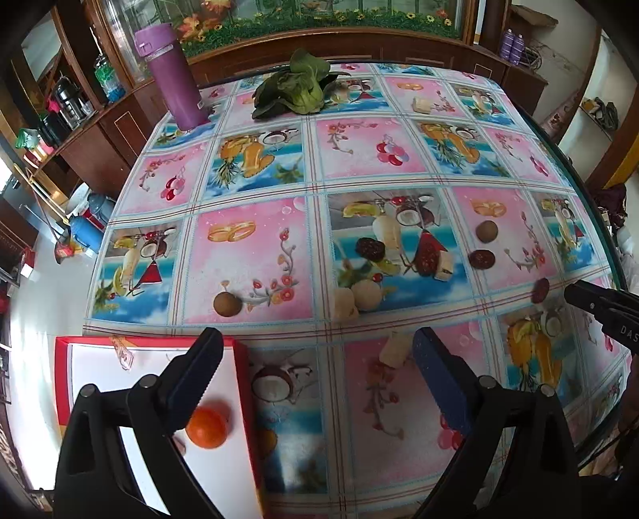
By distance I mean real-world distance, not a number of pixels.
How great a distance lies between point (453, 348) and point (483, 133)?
35.3 centimetres

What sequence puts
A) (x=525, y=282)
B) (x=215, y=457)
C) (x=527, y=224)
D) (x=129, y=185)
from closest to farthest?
(x=215, y=457)
(x=525, y=282)
(x=527, y=224)
(x=129, y=185)

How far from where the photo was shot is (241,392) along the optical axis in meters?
0.144

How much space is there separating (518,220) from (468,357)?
0.603 feet

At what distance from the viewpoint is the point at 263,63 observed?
33.57 inches

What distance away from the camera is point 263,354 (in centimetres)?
18.6

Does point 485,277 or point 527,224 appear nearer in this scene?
point 485,277

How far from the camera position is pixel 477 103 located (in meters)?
0.337

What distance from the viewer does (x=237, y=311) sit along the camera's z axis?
0.202 metres

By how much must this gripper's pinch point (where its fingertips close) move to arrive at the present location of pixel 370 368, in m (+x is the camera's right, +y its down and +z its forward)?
(0.042, 0.047, 0.045)

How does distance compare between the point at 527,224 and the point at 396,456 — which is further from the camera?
the point at 527,224

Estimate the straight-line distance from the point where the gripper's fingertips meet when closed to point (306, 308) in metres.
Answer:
0.072

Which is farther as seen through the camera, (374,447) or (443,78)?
(443,78)

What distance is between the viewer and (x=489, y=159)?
10.50 inches

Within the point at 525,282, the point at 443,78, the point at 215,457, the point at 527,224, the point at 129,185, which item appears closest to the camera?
the point at 215,457

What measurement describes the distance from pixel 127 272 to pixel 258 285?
172 millimetres

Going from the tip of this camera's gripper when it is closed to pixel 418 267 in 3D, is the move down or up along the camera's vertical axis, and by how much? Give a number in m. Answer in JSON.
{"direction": "up", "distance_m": 0.031}

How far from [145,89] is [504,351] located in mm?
1547

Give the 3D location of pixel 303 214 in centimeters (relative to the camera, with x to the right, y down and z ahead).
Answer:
(-1.3, -4.9, 24.2)

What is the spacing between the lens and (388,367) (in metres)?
0.174

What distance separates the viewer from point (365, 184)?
0.253 metres

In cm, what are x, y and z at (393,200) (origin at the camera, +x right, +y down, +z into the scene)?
(7.9, -6.5, 24.0)

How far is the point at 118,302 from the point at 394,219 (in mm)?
315

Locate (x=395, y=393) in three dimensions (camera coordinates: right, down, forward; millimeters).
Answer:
(60, 100, 164)

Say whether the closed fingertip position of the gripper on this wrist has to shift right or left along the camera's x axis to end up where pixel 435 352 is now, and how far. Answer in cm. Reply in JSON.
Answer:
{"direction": "right", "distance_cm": 4.9}

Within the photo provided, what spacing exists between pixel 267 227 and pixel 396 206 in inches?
5.22

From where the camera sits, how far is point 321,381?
0.570ft
